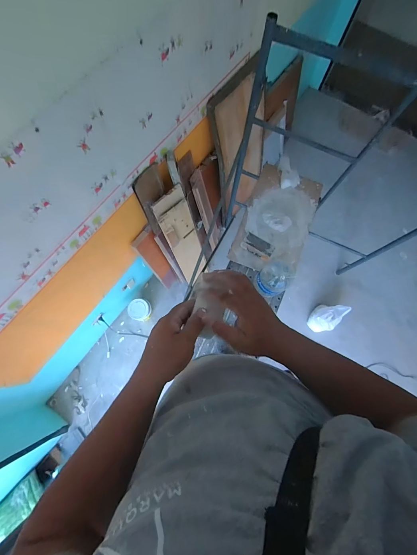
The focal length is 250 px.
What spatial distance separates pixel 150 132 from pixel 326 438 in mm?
1295

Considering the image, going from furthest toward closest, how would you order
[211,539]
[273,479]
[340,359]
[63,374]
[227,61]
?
[63,374] → [227,61] → [340,359] → [273,479] → [211,539]

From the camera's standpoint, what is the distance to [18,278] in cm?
99.9

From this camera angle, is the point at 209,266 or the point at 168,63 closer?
the point at 168,63

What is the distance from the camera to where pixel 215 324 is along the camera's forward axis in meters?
0.348

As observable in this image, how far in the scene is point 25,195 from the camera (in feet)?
2.706

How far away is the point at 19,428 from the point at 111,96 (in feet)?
6.419

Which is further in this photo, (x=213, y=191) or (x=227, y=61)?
(x=213, y=191)

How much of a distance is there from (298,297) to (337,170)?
102.5 centimetres

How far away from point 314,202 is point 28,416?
2332 mm

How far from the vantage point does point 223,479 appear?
0.210 metres

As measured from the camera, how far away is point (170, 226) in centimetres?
151.4

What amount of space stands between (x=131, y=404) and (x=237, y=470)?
174 millimetres

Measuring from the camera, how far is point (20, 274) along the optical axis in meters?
0.998

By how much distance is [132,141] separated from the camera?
1092 mm

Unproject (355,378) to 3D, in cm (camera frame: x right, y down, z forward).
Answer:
(22.3, 15.3, 37.5)

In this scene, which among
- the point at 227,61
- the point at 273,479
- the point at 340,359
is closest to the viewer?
the point at 273,479

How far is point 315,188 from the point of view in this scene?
5.178 feet

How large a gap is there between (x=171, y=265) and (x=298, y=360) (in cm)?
164.4

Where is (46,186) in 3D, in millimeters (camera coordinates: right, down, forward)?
(-570, -323, 873)

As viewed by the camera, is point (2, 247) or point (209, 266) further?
point (209, 266)

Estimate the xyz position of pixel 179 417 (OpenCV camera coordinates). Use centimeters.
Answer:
(-3.5, 17.3, 30.6)

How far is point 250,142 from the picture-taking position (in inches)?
75.64
